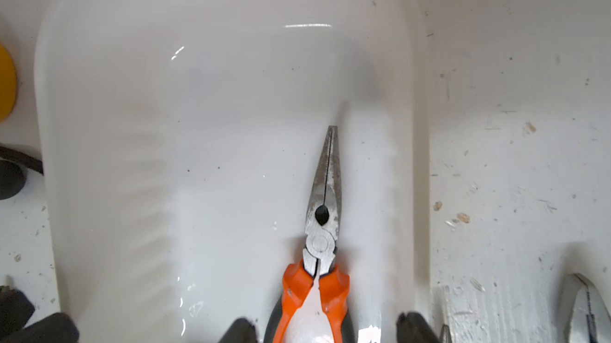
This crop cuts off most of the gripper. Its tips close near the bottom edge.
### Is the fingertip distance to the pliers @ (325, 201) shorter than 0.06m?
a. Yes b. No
b.

